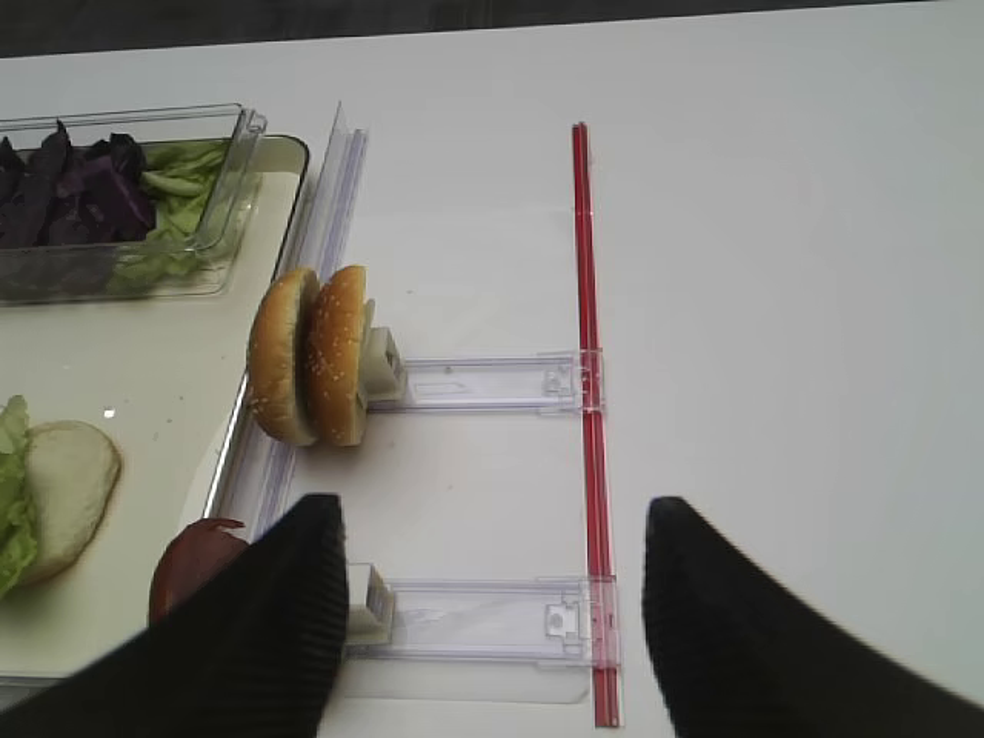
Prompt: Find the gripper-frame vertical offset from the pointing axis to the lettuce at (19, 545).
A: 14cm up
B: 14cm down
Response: B

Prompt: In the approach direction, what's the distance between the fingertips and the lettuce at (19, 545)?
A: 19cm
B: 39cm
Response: A

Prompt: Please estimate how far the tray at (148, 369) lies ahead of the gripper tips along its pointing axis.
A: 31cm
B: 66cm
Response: A

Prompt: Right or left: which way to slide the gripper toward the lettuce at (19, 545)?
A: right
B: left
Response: B

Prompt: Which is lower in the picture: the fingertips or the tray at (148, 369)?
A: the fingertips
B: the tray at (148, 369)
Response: A

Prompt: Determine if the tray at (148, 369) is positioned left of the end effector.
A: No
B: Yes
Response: B

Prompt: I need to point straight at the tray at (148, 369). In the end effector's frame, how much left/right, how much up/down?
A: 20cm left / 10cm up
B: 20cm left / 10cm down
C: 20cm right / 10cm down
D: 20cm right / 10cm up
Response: B

